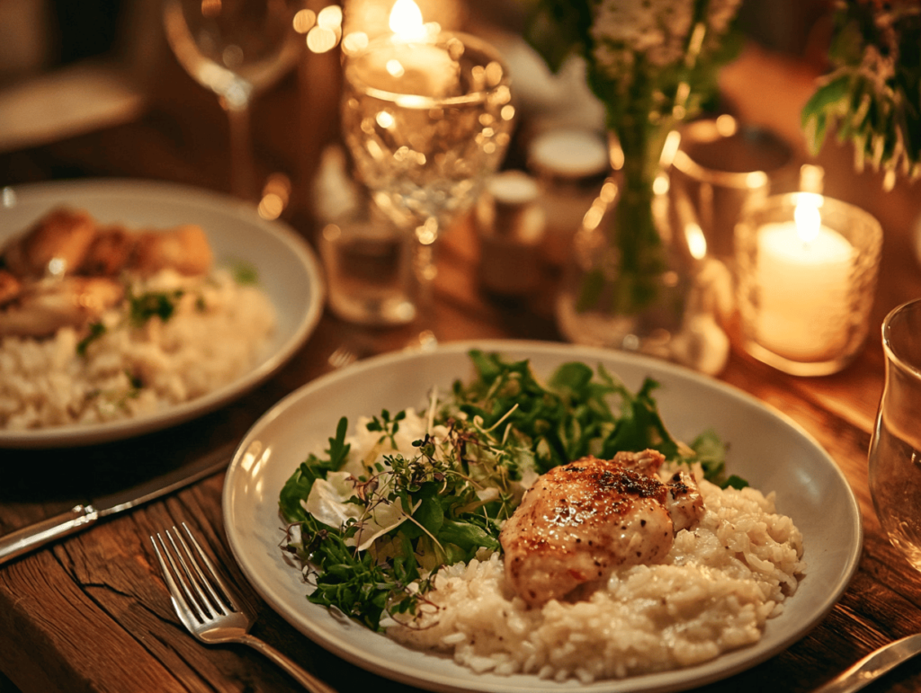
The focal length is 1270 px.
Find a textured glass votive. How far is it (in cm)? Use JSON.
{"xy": [805, 280], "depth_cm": 64.8}
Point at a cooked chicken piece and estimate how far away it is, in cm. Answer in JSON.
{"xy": [595, 524], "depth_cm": 49.2}
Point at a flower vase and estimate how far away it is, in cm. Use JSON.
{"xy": [645, 279], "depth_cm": 67.2}
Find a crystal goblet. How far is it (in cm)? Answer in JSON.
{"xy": [426, 129], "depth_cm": 61.4}
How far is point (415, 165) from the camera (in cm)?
63.1
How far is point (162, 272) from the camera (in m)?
0.692
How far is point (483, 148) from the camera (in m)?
0.629
